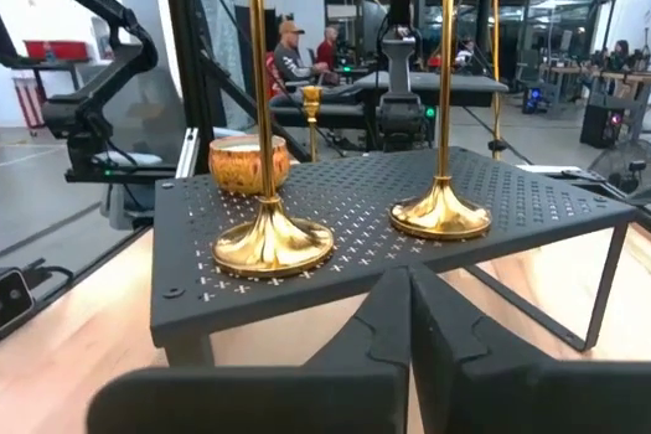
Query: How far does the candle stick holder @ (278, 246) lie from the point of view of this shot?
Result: 20.8cm
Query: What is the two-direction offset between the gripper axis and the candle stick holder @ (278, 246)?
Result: Left 5.8cm, down 3.3cm
